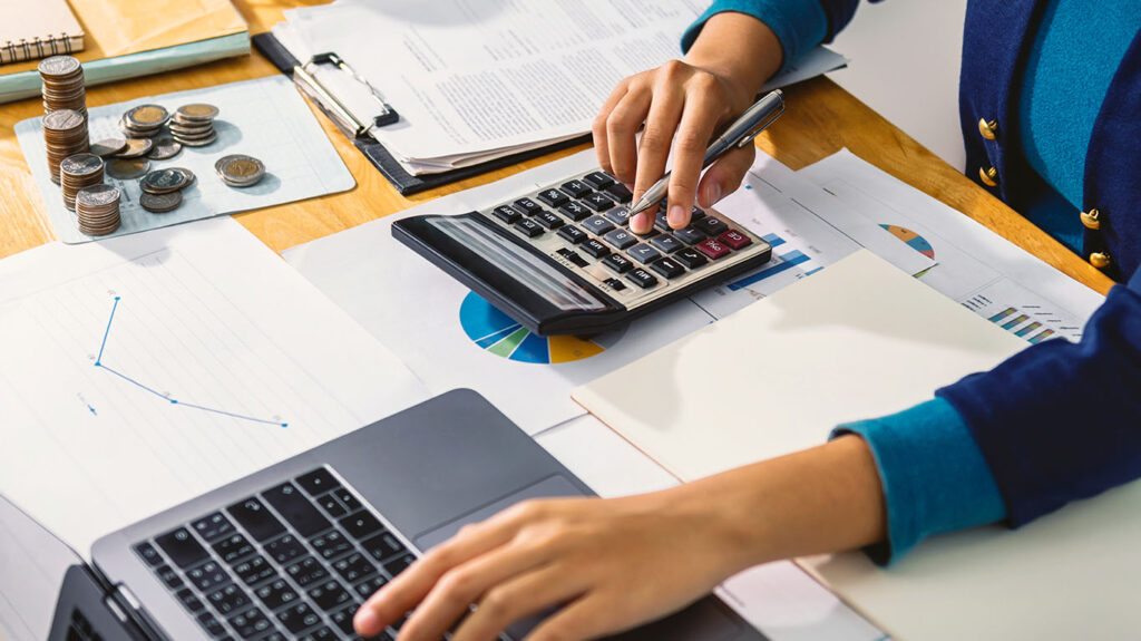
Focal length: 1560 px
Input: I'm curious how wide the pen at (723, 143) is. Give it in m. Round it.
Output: 0.01
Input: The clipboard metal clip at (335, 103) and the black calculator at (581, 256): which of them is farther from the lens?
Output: clipboard metal clip
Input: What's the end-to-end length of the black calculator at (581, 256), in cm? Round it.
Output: 18
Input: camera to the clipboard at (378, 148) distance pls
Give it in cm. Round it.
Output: 86
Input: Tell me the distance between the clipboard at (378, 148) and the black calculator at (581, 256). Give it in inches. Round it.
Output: 6
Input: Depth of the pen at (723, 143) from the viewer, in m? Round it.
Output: 0.81
